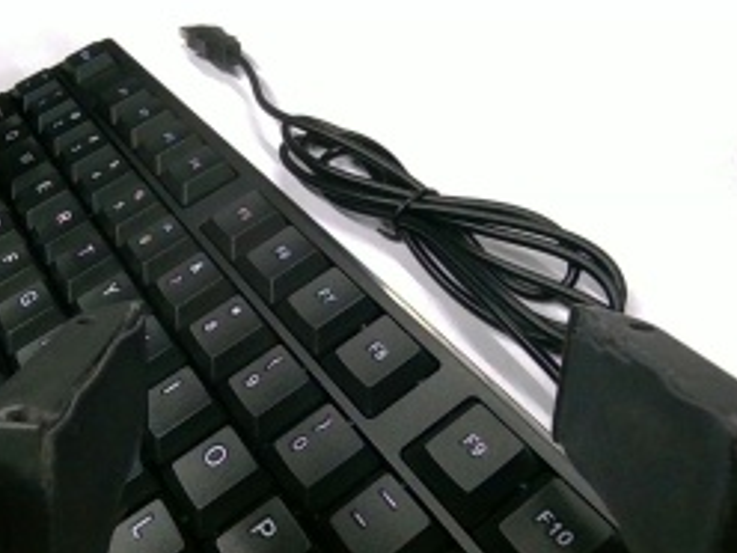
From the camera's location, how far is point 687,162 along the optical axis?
198 millimetres

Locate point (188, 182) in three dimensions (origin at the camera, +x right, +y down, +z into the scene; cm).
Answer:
(-5.1, -2.7, 18.0)

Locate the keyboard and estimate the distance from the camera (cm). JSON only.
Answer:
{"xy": [150, 277], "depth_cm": 16.2}

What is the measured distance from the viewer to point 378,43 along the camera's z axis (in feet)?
0.853

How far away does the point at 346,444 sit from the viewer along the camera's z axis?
0.124 meters

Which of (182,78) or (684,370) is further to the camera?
(182,78)

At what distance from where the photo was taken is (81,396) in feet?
0.210

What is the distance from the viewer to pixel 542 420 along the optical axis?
146 mm

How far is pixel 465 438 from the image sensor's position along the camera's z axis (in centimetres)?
12.2

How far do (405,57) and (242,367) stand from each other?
6.10 inches

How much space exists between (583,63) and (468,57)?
0.040 meters

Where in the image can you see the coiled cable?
[447, 236]

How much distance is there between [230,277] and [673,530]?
4.42 inches

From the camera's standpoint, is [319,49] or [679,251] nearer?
[679,251]

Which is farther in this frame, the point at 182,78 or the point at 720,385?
the point at 182,78

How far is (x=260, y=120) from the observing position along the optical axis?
23.4 cm

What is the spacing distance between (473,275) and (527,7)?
0.149 metres

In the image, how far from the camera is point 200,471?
12.3cm

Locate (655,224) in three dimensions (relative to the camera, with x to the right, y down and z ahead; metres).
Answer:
(0.076, -0.014, 0.184)
